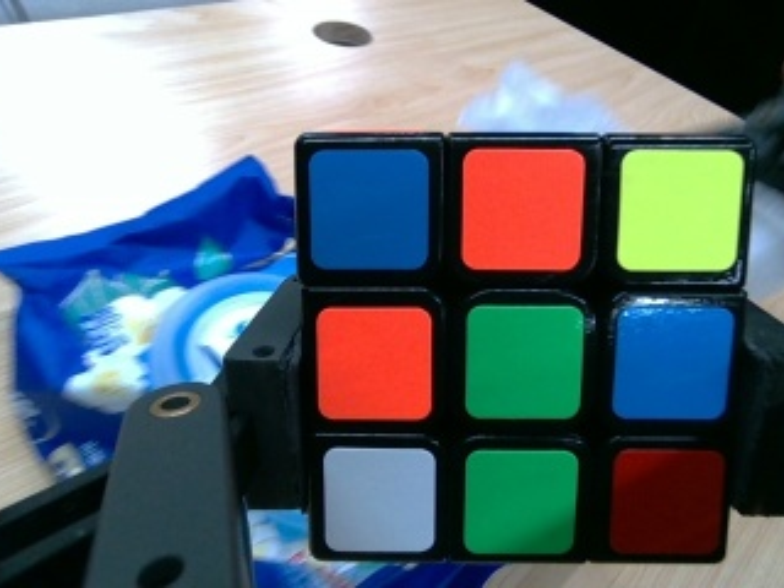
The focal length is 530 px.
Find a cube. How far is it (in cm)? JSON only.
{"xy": [523, 346], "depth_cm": 6.7}
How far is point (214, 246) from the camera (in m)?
0.229
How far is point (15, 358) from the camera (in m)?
0.168
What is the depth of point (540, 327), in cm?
6.7
